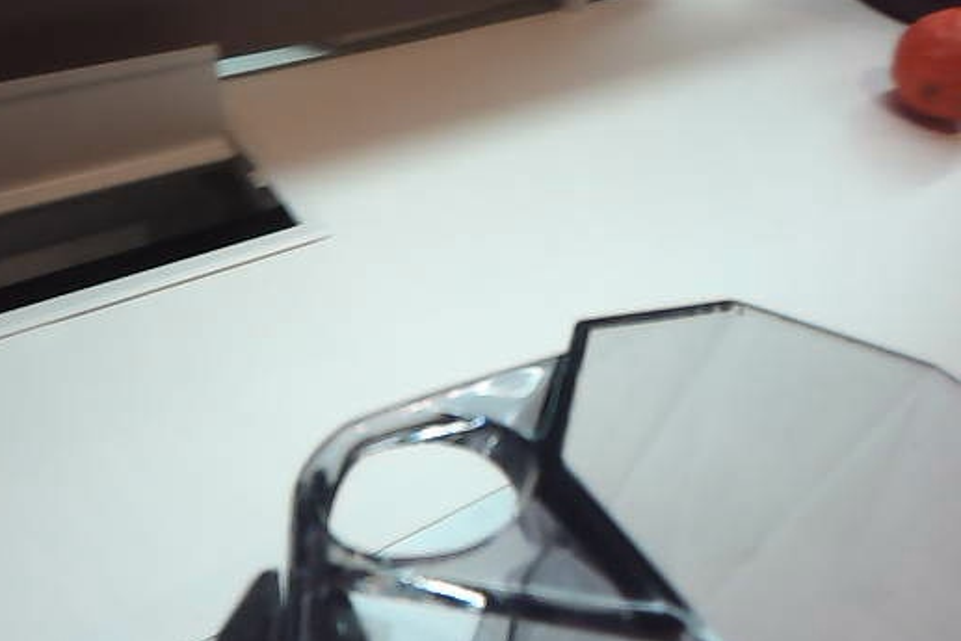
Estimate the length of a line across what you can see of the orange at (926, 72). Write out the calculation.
Real span ≈ 6.8 cm
Endpoints: (926, 15), (926, 114)
Span in pixels = 114 − 15 = 99 px
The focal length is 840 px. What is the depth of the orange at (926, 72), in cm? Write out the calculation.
Distance from the camera = focal length × real span ÷ span in pixels = 840 × 6.8 ÷ 99 = 57.7 cm
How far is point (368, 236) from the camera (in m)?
0.451
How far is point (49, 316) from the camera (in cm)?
38.8
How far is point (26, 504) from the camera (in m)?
0.321
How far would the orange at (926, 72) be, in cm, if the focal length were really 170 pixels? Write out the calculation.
Distance from the camera = focal length × real span ÷ span in pixels = 170 × 6.8 ÷ 99 = 11.7 cm
